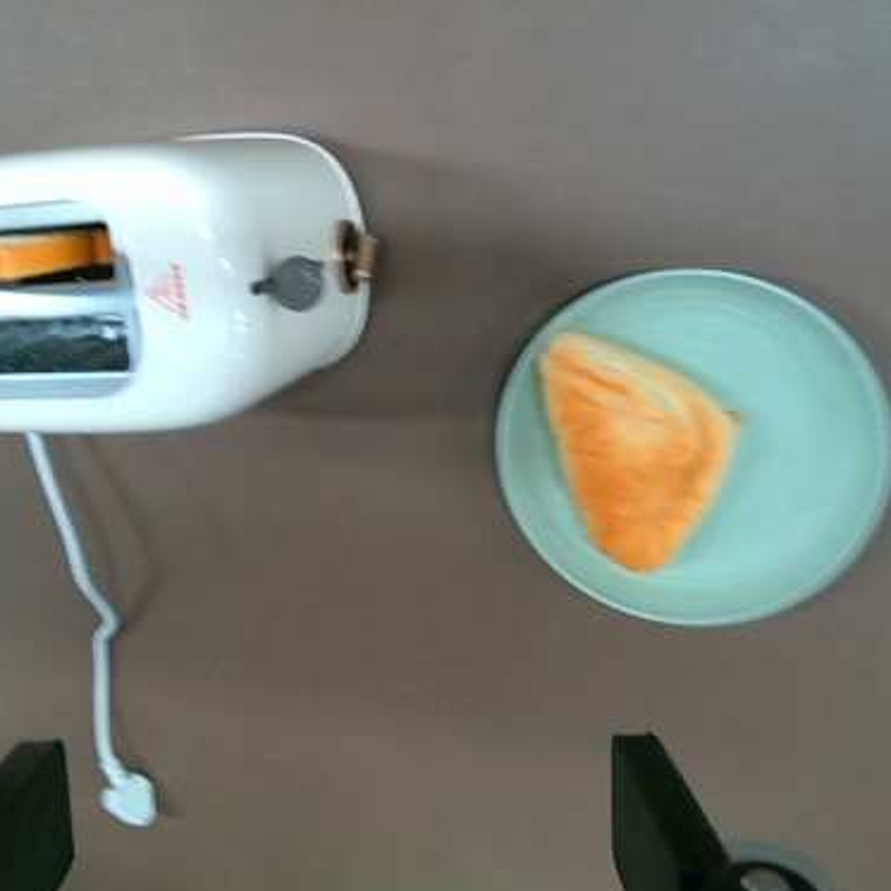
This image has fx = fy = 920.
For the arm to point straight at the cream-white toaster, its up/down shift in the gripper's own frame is 3.2 in up.
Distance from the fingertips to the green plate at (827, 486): 15.7 in.
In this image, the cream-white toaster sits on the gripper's left.
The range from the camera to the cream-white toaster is 16.5 in.
